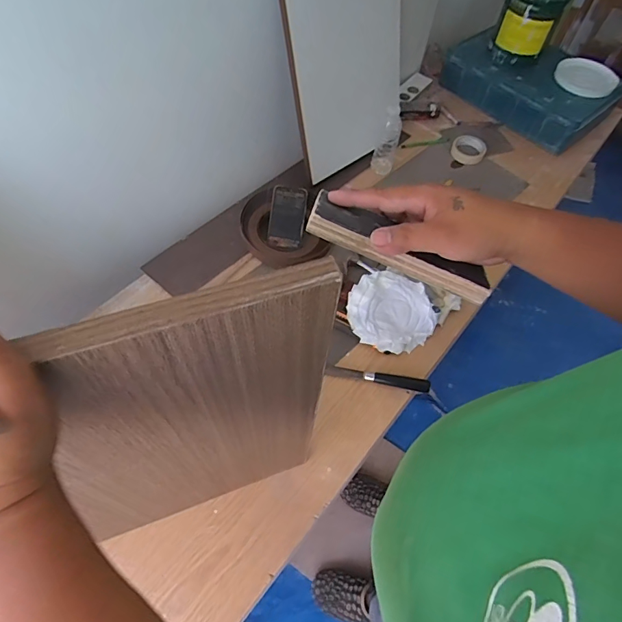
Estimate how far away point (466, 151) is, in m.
1.24
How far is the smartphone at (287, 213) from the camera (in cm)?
101.8
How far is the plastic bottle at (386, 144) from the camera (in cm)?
113.3
